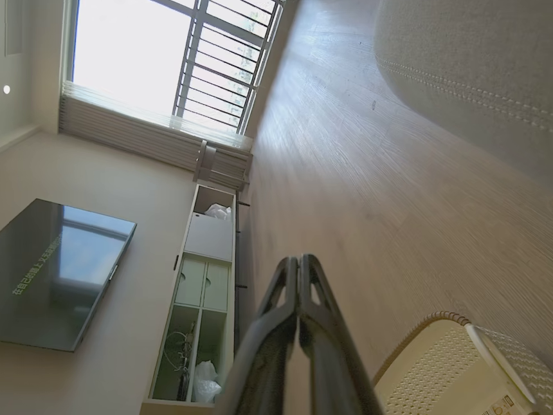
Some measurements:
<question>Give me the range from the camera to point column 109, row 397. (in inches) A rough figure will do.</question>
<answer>around 58 inches</answer>
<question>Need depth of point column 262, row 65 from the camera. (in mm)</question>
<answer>around 3391 millimetres</answer>
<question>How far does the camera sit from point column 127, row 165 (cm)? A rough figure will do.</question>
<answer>around 331 centimetres</answer>
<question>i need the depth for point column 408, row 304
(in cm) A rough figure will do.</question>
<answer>around 70 centimetres</answer>
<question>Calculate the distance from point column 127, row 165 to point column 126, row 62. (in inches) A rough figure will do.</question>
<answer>around 42 inches</answer>
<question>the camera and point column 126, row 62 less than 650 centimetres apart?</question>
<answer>yes</answer>
